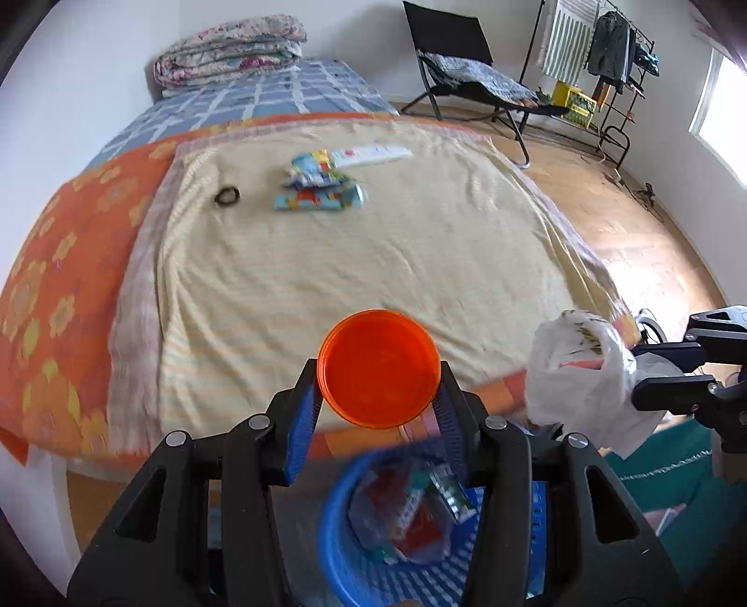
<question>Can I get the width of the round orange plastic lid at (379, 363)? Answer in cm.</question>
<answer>Approximately 4.6 centimetres.</answer>
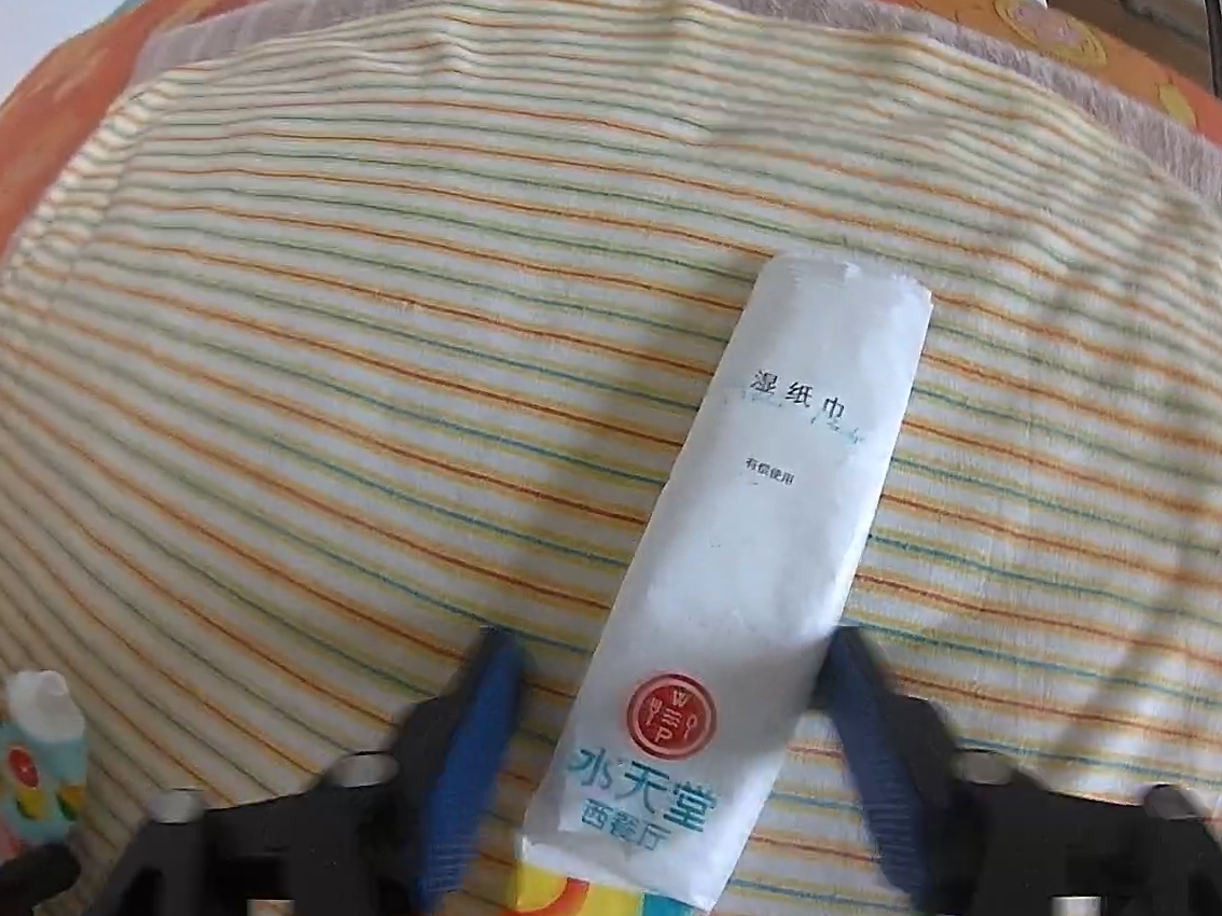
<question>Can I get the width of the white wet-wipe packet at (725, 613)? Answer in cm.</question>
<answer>Approximately 3.9 centimetres.</answer>
